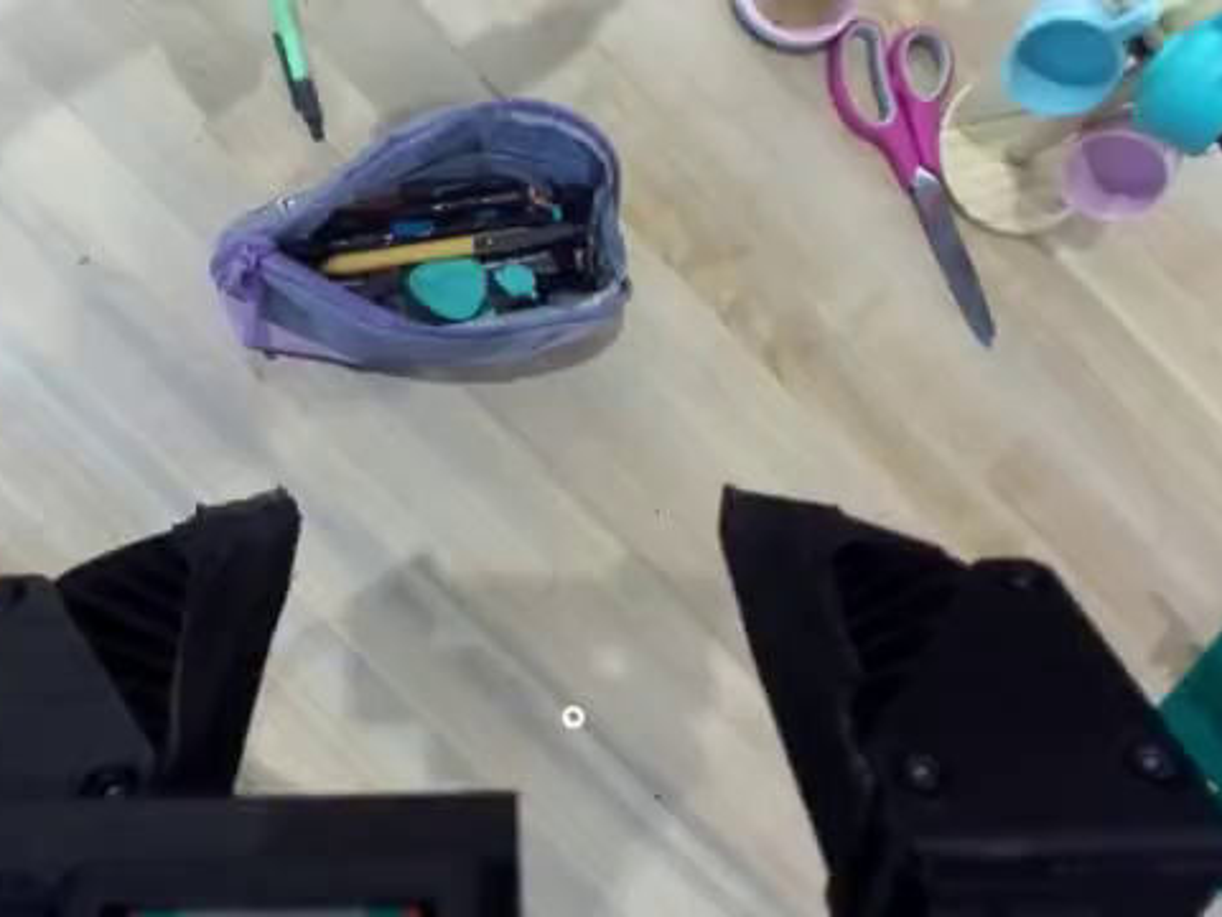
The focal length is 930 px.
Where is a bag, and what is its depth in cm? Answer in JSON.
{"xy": [518, 138], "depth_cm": 47.3}
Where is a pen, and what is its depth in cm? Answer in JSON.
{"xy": [291, 42], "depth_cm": 52.3}
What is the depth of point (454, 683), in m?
0.519
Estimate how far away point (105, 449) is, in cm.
50.6
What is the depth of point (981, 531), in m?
0.559
